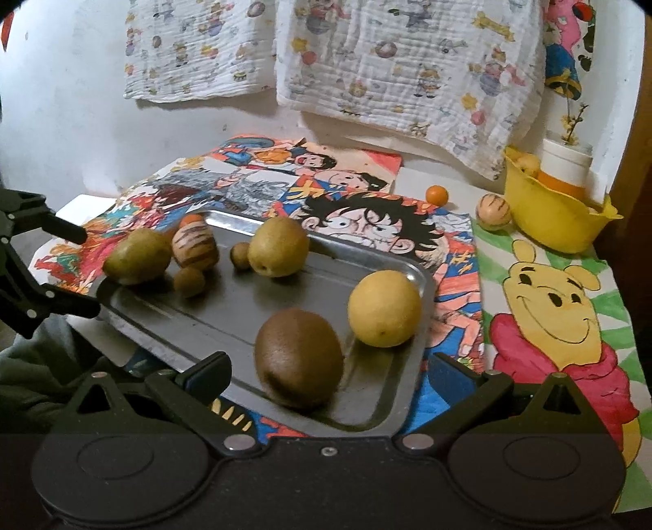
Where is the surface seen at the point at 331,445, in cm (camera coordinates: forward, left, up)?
(5.4, 0.0, -3.3)

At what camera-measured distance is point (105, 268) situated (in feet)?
0.78

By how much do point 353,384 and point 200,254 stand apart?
175mm

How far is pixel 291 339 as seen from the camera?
179 mm

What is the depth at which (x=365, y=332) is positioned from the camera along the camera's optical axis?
0.21 meters

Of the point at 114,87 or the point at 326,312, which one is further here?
the point at 114,87

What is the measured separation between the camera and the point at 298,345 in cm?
17.7

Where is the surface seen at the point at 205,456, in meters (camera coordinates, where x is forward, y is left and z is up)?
(0.048, 0.024, -0.034)

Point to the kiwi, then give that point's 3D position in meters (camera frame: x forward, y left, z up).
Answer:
(300,359), at (0.171, 0.017, -0.045)

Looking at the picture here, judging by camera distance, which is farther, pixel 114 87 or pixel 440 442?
pixel 114 87

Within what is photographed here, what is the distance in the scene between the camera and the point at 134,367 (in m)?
0.20

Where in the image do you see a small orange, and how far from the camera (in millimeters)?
(437, 195), 418 millimeters

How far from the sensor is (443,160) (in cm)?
51.2

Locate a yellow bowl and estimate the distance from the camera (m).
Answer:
(558, 220), 0.320 m

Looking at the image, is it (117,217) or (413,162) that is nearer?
(117,217)

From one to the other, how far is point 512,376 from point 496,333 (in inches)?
1.78

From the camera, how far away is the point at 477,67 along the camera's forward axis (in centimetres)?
35.7

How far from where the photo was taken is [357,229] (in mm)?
364

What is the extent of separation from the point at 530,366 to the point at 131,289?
390 mm

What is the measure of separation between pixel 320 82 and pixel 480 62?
276 mm
